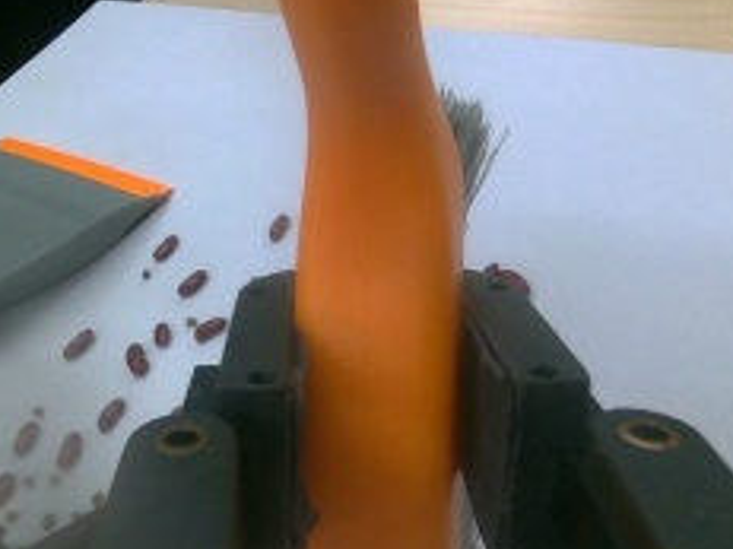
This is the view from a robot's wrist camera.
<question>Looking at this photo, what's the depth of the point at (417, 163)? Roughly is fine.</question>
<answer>The point at (417, 163) sits about 9 cm away.</answer>
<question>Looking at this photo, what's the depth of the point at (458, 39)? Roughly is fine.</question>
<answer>The point at (458, 39) sits about 40 cm away.</answer>
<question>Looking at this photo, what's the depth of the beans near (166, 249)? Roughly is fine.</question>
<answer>The beans near (166, 249) sits about 34 cm away.</answer>
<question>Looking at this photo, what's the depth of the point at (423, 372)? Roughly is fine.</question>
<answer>The point at (423, 372) sits about 9 cm away.</answer>
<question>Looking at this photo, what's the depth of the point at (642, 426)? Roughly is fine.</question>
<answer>The point at (642, 426) sits about 7 cm away.</answer>
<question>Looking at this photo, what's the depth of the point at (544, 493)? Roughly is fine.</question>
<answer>The point at (544, 493) sits about 8 cm away.</answer>
